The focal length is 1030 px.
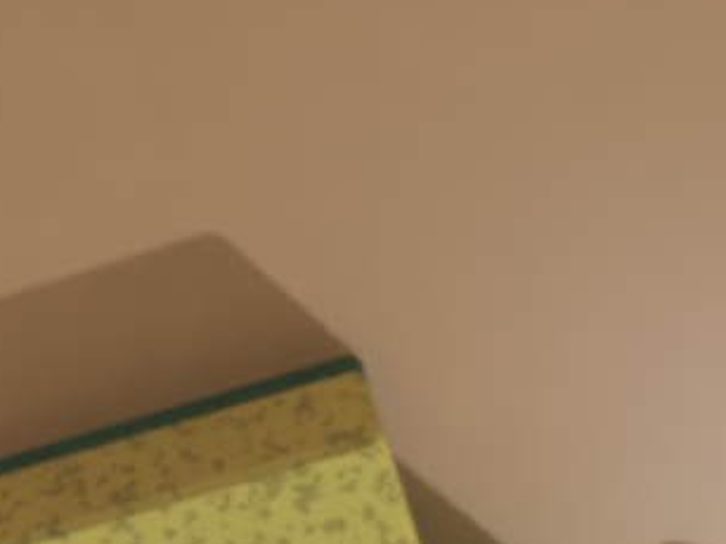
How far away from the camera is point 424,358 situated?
24.7 centimetres

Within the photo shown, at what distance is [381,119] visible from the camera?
216mm

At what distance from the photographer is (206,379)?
0.789ft

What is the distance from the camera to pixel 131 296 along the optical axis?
0.227 metres

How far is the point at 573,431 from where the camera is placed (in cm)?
26.5

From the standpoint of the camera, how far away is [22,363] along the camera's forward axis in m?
0.230

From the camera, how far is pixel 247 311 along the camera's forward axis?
9.18 inches
